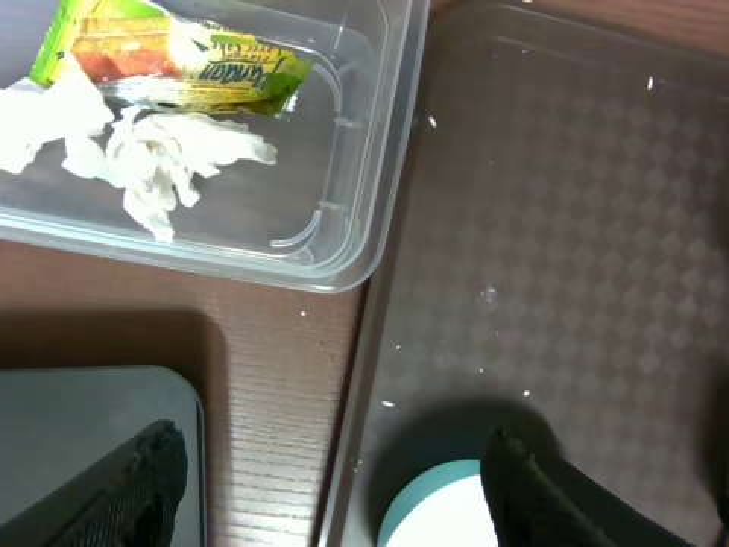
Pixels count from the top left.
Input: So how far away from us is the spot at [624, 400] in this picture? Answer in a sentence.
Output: The camera is separated from the spot at [624, 400] by 30.1 cm.
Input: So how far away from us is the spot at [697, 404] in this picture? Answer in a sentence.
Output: From where the picture was taken, the spot at [697, 404] is about 30.9 cm away.
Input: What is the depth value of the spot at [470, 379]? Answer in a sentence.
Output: The camera is separated from the spot at [470, 379] by 28.5 cm.
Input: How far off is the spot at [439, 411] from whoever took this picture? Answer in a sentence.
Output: The picture puts the spot at [439, 411] at a depth of 28.2 cm.
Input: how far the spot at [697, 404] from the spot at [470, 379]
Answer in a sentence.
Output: The direct distance between the spot at [697, 404] and the spot at [470, 379] works out to 14.5 cm.
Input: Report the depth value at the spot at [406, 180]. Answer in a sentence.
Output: The spot at [406, 180] has a depth from the camera of 27.7 cm.
